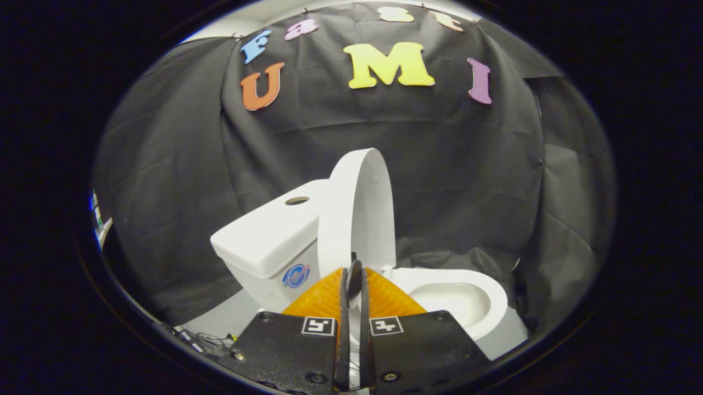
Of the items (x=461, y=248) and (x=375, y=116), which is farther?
(x=461, y=248)

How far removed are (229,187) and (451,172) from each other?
1338mm

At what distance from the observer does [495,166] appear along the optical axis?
69.3 centimetres

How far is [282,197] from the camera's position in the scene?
15.61 inches

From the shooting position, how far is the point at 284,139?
91.8 cm

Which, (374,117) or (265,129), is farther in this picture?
(265,129)

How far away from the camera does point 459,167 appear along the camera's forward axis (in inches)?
30.75

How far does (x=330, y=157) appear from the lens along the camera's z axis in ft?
3.032

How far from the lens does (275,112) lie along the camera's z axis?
83.5 centimetres

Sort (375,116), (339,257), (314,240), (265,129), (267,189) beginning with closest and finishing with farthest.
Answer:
(339,257), (314,240), (375,116), (265,129), (267,189)

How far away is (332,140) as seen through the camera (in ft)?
2.869

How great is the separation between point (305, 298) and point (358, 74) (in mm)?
958

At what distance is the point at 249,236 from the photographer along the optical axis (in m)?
0.219

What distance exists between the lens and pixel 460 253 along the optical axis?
996 millimetres

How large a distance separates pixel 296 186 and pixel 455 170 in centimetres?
92.3

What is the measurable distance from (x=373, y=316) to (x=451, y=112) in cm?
91.8

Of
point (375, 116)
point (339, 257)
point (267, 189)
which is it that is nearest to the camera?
point (339, 257)

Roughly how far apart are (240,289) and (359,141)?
1.311 meters

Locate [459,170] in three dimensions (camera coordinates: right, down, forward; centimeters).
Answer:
(53.2, -17.5, 79.3)

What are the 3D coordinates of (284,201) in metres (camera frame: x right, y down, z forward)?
(-0.158, 0.002, 0.367)

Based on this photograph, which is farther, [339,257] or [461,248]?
[461,248]

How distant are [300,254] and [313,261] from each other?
3.9 centimetres

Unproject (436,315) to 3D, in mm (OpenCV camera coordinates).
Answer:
(40, 67, 63)
